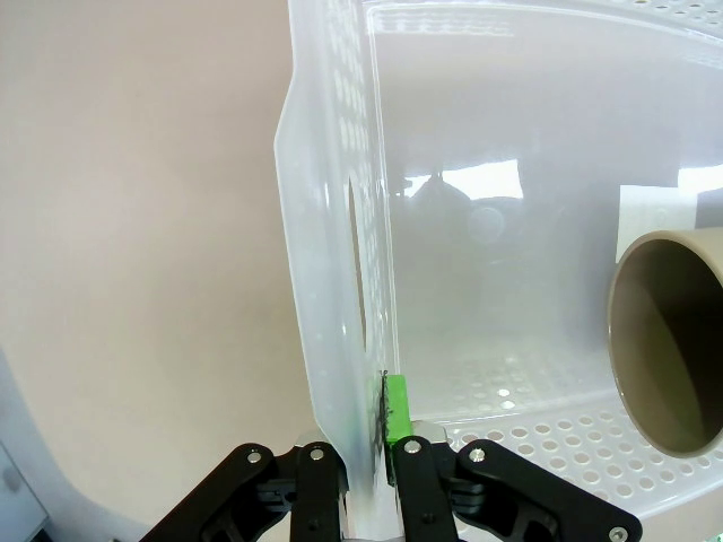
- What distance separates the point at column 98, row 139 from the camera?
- 20.6 centimeters or so.
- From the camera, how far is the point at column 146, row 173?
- That's 20.8 centimeters.
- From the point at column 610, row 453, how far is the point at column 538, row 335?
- ~8.1 centimeters
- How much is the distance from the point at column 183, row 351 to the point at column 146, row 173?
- Around 11.4 centimeters, point to point.
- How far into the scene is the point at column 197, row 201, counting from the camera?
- 20.7 centimeters, roughly.
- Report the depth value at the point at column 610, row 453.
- It's about 18.1 centimeters away.
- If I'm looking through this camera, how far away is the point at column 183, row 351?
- The camera is 24.4 centimeters from the point at column 183, row 351.
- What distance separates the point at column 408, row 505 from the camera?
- Estimated at 8.0 centimeters.
